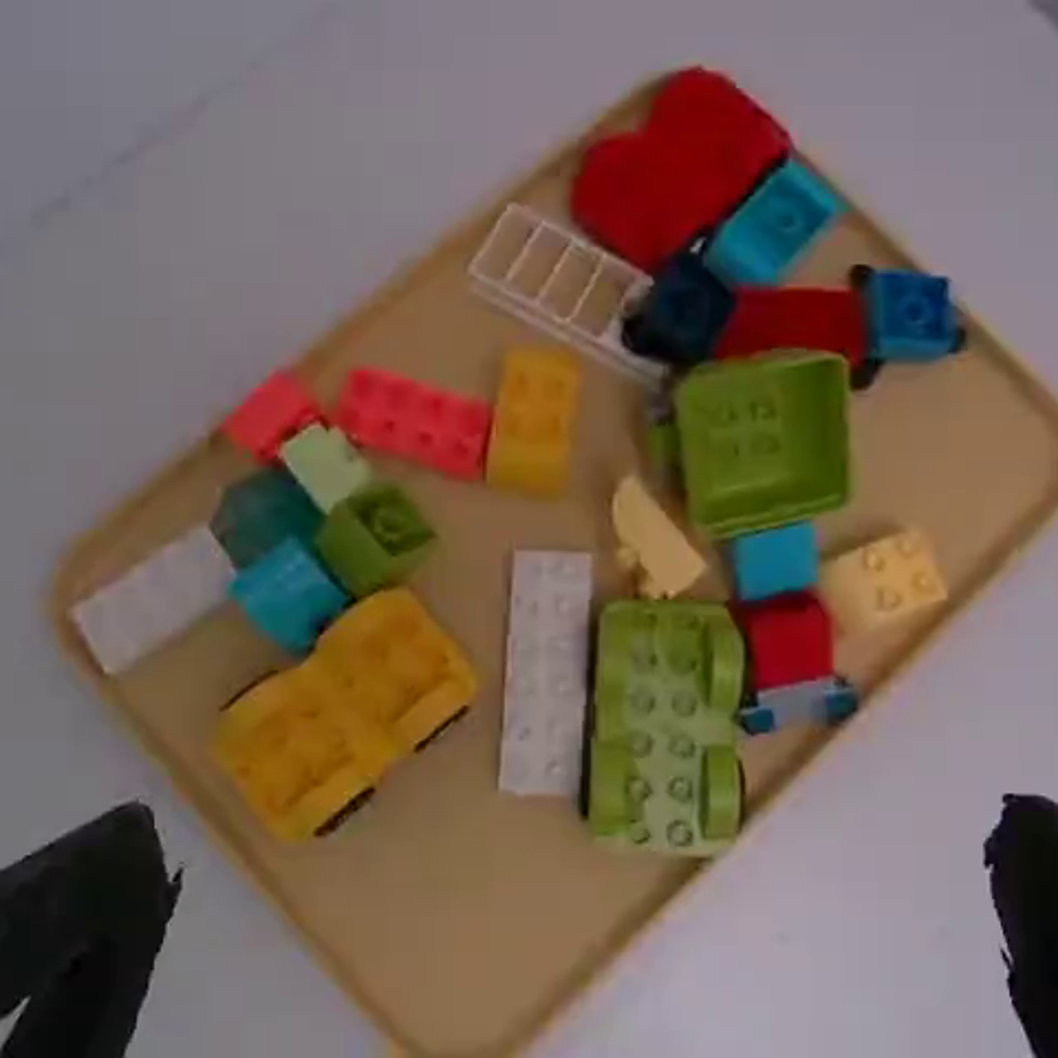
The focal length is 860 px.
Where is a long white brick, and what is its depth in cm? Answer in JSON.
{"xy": [549, 673], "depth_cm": 34.4}
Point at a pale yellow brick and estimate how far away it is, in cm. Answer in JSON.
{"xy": [884, 578], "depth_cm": 34.8}
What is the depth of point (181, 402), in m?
0.371
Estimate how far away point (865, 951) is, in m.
0.343
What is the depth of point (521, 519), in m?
0.365
